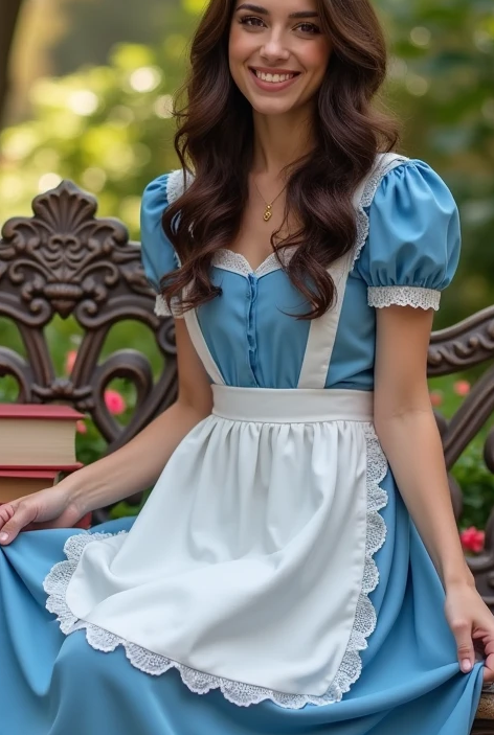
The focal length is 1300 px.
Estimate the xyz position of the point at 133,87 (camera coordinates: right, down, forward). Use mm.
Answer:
(-694, -1713, 7953)

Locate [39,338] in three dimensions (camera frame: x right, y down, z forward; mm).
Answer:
(-460, -65, 2893)

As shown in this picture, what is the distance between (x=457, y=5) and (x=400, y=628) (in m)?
3.69

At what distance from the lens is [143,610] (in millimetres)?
2069

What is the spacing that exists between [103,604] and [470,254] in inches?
171

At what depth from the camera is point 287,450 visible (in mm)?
2298

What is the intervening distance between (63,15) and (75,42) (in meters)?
0.52

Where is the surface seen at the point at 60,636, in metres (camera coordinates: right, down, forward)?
(-0.31, 0.44, 2.16)

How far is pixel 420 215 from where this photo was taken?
224 centimetres

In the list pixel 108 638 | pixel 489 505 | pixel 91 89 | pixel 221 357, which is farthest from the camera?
pixel 91 89

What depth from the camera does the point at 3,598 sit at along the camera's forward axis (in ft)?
7.25

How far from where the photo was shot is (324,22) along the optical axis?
7.51 feet

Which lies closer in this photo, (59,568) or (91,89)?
(59,568)

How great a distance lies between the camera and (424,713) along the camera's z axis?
2.05 meters

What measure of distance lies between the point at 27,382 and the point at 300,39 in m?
1.01

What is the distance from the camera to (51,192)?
287cm

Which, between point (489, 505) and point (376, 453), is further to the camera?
point (489, 505)

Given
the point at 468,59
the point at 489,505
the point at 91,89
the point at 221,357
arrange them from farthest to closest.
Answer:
the point at 91,89 → the point at 468,59 → the point at 489,505 → the point at 221,357

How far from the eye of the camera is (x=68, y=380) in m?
2.89

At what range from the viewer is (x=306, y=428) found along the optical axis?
7.64 ft

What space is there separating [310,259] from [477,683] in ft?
2.51

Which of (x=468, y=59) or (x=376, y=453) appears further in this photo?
(x=468, y=59)

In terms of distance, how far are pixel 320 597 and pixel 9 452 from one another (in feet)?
2.28
